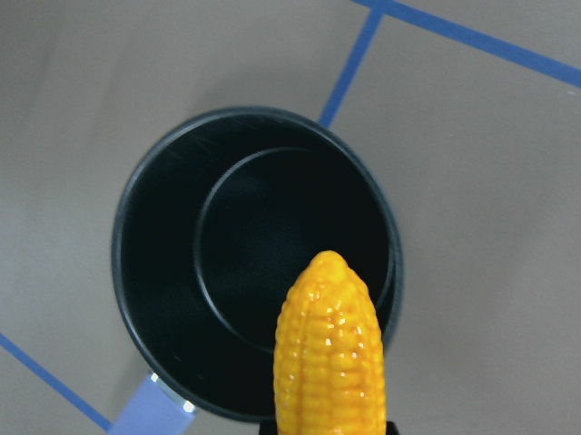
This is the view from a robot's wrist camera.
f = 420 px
camera range to the surface at (241, 111)	23 centimeters
the surface at (477, 44)–the surface at (107, 180) distance	30 centimeters
the surface at (90, 80) camera distance	36 centimeters
farther one between the surface at (477, 44) and the surface at (173, 120)	the surface at (173, 120)
distance camera to the surface at (107, 180)	36 centimeters
the surface at (497, 159) distance from lens	27 centimeters
distance camera to the surface at (203, 97)	33 centimeters
spatial distance the surface at (173, 120) to the surface at (90, 80)	9 centimeters
